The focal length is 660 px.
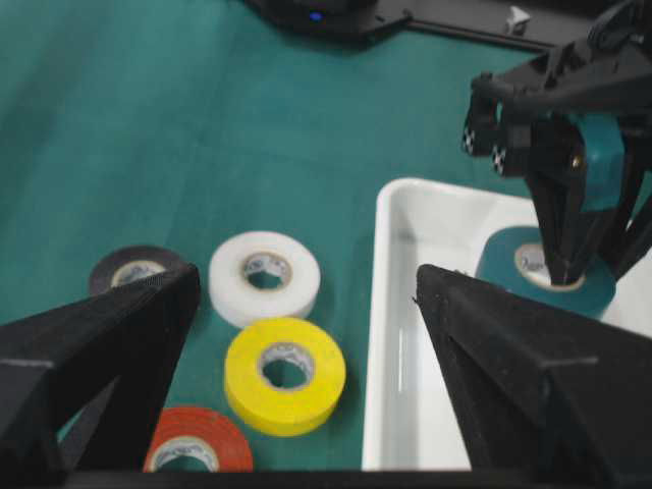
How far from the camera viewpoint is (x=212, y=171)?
52.7 centimetres

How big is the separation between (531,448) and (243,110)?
20.04 inches

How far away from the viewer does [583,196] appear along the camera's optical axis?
12.34 inches

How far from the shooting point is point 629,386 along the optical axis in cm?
8.2

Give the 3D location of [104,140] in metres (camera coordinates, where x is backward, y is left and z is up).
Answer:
(-0.530, 0.175, 0.092)

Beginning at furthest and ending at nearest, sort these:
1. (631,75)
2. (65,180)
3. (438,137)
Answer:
1. (438,137)
2. (65,180)
3. (631,75)

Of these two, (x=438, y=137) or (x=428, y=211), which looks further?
(x=438, y=137)

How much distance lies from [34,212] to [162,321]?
0.381 metres

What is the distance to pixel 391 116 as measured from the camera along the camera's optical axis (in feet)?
2.026

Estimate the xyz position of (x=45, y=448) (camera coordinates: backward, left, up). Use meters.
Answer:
(-0.085, 0.036, -0.025)

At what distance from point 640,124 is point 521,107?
59 millimetres

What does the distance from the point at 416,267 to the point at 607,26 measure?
0.228 metres

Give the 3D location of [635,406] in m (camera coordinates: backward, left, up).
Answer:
(-0.079, -0.037, -0.018)

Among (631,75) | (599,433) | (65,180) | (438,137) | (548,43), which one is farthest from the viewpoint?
(548,43)

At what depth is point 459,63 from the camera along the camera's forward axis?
702 millimetres

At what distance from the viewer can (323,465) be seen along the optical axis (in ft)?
1.240

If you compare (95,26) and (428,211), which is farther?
(95,26)

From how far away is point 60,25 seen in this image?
627 mm

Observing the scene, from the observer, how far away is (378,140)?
1.936 ft

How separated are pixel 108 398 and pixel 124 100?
488 mm

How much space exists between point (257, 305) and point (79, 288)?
11.7 centimetres

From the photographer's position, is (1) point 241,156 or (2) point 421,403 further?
(1) point 241,156

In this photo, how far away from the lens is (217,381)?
0.402 meters
